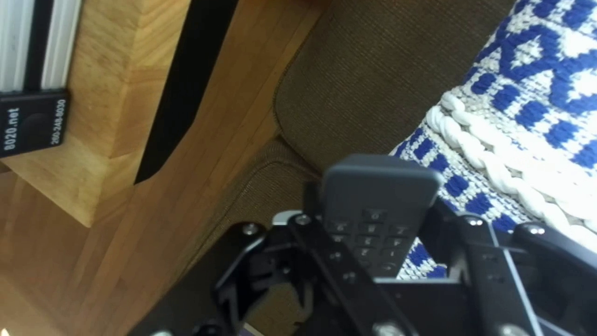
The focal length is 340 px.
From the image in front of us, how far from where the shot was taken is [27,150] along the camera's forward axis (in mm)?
188

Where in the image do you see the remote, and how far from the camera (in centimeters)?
(380, 189), 13.4 centimeters

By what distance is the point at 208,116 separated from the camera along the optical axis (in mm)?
1077

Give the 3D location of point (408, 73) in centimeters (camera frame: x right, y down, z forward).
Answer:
(11.3, -10.1, 36.0)

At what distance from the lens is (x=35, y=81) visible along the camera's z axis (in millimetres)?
176

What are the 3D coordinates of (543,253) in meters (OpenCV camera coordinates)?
(0.077, 0.027, 0.109)

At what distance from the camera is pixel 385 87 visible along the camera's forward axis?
375mm

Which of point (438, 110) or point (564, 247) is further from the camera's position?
point (438, 110)

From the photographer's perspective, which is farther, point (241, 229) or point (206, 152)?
point (206, 152)

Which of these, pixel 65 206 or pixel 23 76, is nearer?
pixel 23 76

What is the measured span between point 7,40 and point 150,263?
4.475 feet

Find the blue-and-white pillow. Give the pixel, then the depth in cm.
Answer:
(514, 139), 24.6 cm

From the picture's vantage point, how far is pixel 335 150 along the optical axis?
43.0 centimetres

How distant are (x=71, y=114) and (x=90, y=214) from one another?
0.07 m

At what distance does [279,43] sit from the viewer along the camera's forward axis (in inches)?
36.95

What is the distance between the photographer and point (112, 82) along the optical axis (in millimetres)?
183

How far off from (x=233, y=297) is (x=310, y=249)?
0.03 meters

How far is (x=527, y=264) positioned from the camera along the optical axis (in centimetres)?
11.4

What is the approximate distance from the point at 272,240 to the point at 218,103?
3.241 ft
